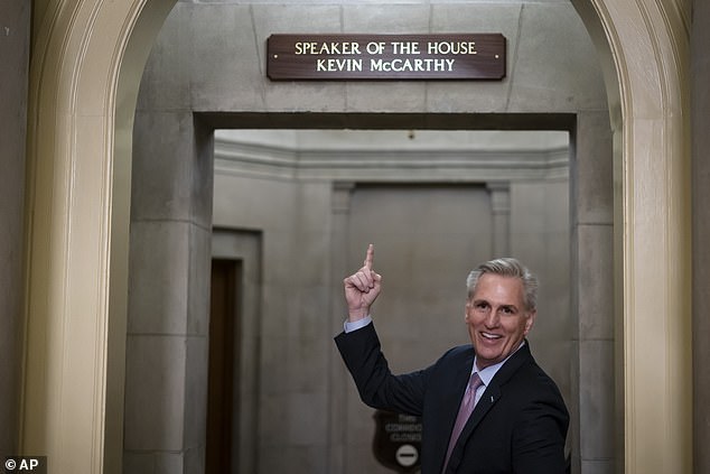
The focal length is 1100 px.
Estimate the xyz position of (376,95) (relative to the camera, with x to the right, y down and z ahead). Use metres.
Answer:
(0.12, -0.75, 5.86)

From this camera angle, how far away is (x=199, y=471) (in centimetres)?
624

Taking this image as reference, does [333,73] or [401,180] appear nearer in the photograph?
[333,73]

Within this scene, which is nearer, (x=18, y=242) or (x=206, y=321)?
(x=18, y=242)

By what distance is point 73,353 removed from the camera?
12.7 feet

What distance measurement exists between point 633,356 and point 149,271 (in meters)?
2.95

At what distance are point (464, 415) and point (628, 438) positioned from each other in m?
0.62

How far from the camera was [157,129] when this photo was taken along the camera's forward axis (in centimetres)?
590

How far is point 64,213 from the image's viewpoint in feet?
12.9

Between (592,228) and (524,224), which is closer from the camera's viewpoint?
(592,228)

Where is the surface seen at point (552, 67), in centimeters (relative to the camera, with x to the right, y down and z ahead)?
(105, -89, 583)

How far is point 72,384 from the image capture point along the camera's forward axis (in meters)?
3.87

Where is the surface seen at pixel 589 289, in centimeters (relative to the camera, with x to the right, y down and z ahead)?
(122, 27, 571)

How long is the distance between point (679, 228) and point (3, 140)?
2308 millimetres

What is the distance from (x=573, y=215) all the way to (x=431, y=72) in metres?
1.11

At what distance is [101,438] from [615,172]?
2089 millimetres

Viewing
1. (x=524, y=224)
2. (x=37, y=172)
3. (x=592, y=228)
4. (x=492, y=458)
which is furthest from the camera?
(x=524, y=224)

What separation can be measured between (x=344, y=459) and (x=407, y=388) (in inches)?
231

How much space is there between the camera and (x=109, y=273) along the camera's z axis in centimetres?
392

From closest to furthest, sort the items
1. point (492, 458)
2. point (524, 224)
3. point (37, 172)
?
point (492, 458), point (37, 172), point (524, 224)

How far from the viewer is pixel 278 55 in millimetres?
5871

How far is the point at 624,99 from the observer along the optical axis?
387 centimetres

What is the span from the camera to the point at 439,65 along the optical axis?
5812 millimetres
